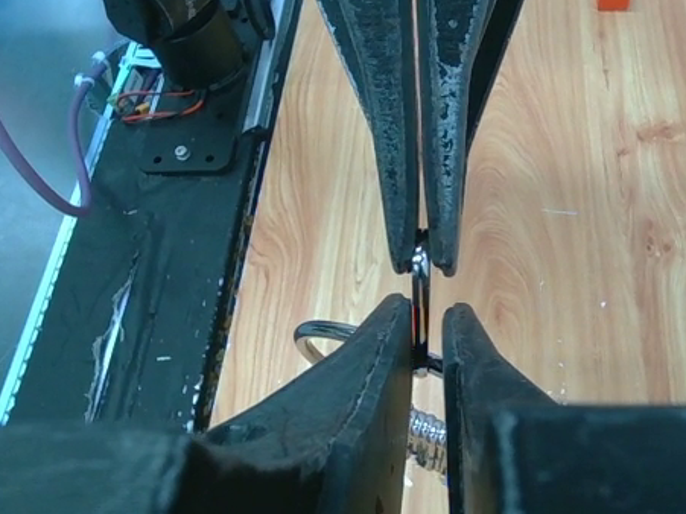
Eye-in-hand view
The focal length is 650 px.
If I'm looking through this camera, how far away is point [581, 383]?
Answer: approx. 0.367 meters
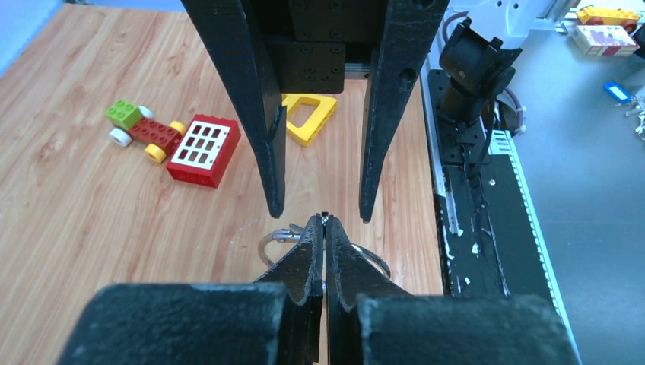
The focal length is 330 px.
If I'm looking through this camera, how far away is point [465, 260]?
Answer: approx. 0.403 meters
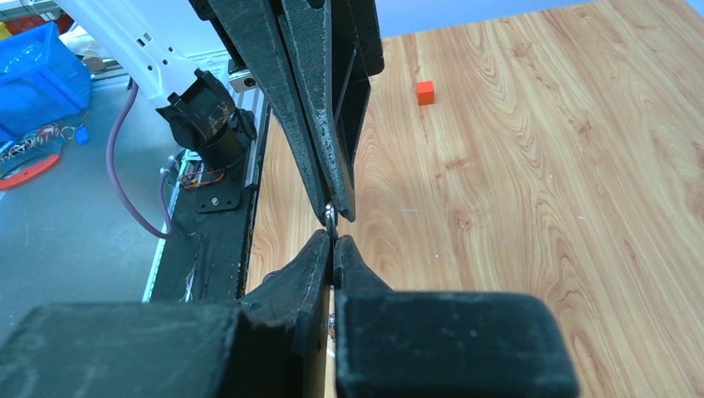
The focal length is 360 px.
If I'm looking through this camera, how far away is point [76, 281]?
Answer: approx. 0.492 meters
